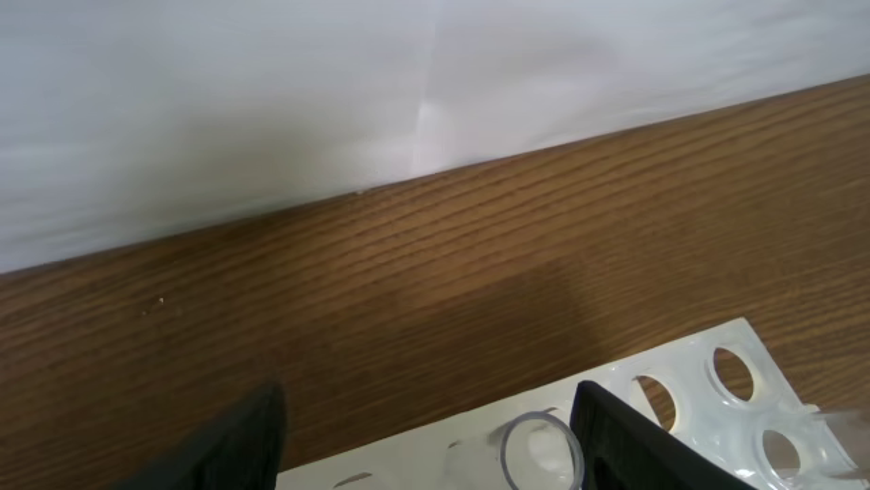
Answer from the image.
In end-effector terms, how much left/right and up/down until the tool tip points at the white perforated rack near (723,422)?
(A) left 8.6 cm, up 2.9 cm (B) right 8.6 cm, up 2.9 cm (C) left 8.6 cm, down 2.9 cm (D) right 8.6 cm, down 2.9 cm

D

